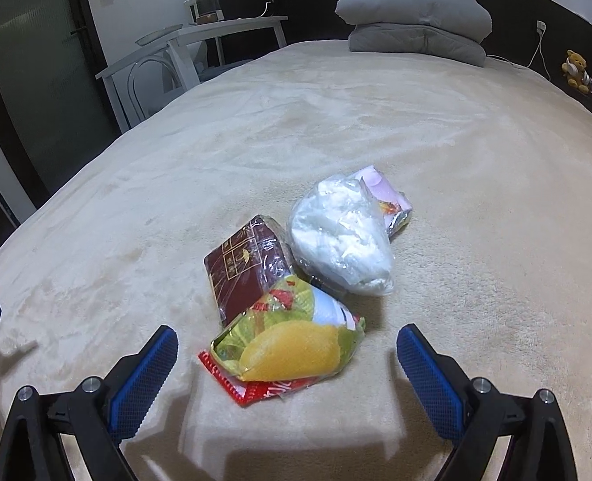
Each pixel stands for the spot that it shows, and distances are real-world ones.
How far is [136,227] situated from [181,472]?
0.20 metres

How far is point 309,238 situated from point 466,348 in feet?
0.32

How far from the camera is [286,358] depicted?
10.2cm

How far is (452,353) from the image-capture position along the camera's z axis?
109 millimetres

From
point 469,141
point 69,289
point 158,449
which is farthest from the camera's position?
point 469,141

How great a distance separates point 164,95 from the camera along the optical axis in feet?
3.97

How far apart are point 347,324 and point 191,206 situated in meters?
0.17

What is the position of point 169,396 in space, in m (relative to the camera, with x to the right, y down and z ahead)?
(-0.065, 0.080, 0.112)

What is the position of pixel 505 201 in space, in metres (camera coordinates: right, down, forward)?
(0.166, -0.033, 0.167)

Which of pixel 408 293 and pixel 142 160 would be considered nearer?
pixel 408 293

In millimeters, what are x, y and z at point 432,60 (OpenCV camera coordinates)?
(479, -631, 706)

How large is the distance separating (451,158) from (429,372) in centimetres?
20.3

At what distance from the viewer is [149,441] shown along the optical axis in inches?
3.65

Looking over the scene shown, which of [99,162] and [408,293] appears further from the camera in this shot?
[99,162]

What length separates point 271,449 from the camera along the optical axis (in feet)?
0.30

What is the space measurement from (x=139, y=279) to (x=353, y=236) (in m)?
0.15

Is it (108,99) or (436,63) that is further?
(108,99)

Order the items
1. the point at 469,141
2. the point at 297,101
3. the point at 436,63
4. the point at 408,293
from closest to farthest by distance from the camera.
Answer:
1. the point at 408,293
2. the point at 469,141
3. the point at 297,101
4. the point at 436,63

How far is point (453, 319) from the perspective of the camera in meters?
0.12

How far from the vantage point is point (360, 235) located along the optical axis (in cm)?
10.7

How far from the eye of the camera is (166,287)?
16.4 cm

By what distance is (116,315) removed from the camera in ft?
0.49

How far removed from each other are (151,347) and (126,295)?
9.8 cm
